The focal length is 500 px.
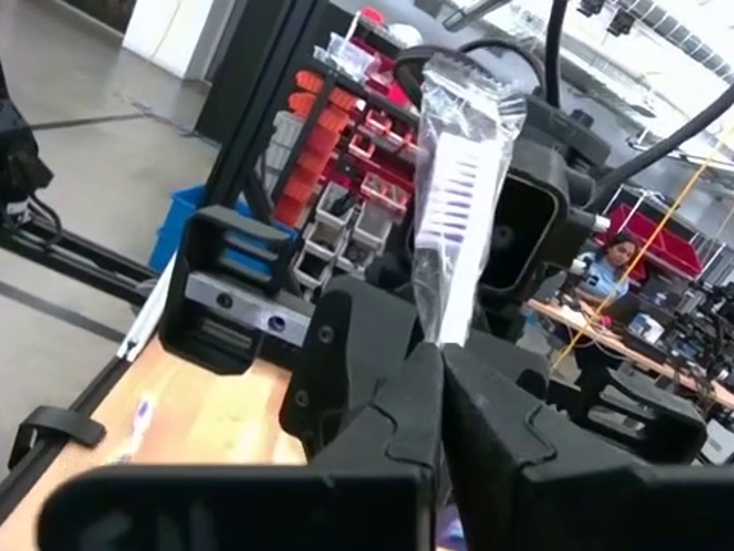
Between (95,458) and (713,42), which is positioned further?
(713,42)

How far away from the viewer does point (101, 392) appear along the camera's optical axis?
0.511m

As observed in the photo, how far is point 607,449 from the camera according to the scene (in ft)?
0.193

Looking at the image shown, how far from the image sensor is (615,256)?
3.296m

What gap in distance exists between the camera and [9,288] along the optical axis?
1.855 m

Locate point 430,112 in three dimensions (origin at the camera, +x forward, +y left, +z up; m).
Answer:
(0.129, -0.017, 0.043)

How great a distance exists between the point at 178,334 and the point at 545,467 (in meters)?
0.160

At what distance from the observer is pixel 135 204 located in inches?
112.15

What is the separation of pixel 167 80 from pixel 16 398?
4.395 m

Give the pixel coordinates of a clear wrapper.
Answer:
(450, 169)

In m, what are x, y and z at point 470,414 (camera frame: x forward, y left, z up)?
(0.076, -0.016, -0.022)

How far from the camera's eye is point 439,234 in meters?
0.119

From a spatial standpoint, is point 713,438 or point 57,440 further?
point 713,438

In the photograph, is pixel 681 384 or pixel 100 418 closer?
pixel 100 418

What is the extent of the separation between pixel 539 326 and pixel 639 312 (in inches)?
48.09

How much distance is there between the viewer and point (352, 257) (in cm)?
235.3

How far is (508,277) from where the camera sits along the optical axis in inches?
7.03

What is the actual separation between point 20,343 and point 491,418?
197.2 cm
